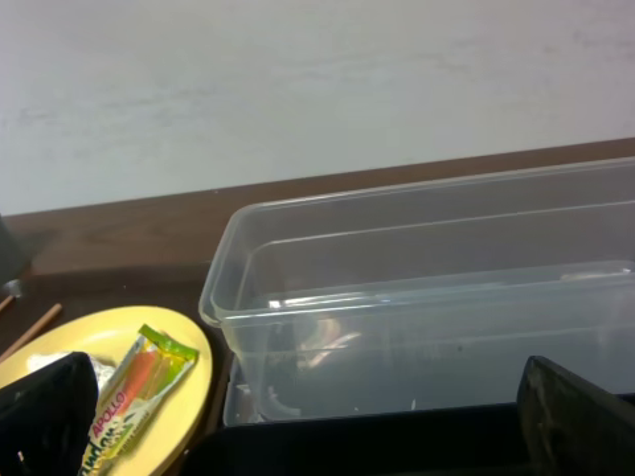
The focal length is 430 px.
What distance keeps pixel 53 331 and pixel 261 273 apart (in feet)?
0.62

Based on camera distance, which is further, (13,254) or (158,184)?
(158,184)

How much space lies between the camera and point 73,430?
0.09 metres

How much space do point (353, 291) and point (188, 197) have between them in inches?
13.61

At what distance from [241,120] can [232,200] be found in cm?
10.9

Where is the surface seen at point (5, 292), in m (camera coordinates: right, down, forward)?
(-0.337, 0.059, 0.448)

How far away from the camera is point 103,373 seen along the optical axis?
1.066 feet

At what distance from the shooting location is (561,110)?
57.2 centimetres

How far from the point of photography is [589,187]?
1.048ft

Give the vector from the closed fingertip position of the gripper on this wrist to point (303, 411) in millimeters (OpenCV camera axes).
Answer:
(-5, 76, 178)

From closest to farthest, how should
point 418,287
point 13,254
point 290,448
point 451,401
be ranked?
1. point 290,448
2. point 451,401
3. point 418,287
4. point 13,254

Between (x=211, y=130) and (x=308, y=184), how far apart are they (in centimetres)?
15.5

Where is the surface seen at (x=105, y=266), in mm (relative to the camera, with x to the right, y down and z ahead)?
(-243, 32, 480)

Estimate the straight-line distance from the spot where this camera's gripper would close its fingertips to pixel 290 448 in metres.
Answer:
0.16

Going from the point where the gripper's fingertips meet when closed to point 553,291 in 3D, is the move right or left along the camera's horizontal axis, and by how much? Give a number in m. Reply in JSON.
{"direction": "right", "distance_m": 0.120}

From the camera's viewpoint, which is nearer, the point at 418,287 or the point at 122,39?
the point at 418,287

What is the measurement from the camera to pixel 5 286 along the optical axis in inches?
17.72

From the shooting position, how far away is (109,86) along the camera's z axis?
559 mm

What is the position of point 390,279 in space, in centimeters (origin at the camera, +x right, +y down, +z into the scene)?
(6.1, 3.5, 36.5)

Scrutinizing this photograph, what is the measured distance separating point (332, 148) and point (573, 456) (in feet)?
1.79

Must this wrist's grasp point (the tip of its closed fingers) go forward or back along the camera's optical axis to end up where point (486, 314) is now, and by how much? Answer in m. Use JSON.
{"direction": "forward", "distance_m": 0.128}

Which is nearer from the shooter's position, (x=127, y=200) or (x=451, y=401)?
(x=451, y=401)

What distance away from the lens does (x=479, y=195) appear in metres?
0.32

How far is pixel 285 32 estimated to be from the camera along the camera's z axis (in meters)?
0.53

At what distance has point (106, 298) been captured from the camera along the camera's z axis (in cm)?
42.0

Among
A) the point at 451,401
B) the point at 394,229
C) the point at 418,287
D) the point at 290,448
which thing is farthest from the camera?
the point at 418,287

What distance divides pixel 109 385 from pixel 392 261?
9.17 inches
